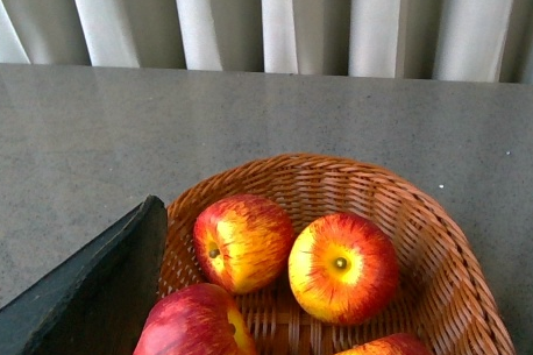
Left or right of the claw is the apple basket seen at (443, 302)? Right!
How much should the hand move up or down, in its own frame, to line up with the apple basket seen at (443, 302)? Shift 18.9 centimeters down.
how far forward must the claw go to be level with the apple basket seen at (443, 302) Something like 12.5 centimeters.
